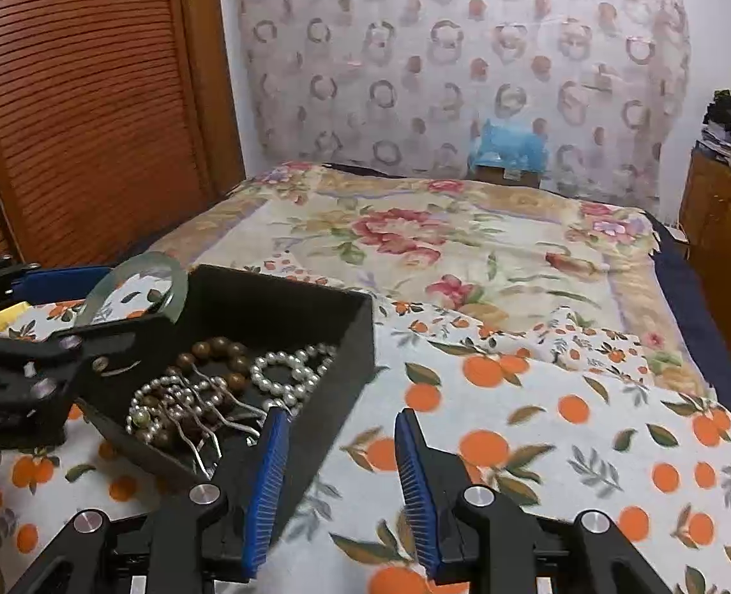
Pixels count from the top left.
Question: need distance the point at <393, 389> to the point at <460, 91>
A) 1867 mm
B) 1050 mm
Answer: A) 1867 mm

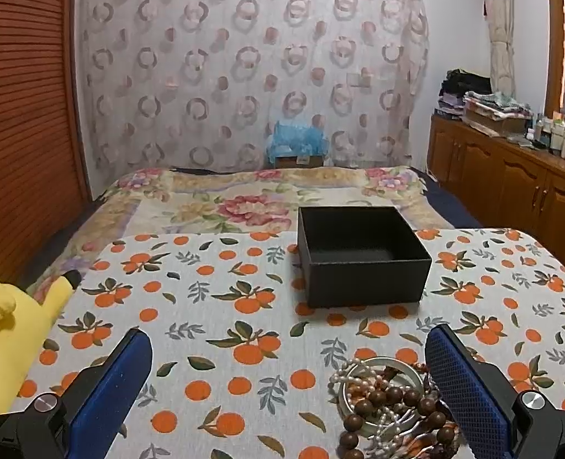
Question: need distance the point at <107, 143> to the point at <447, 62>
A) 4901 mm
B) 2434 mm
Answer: B) 2434 mm

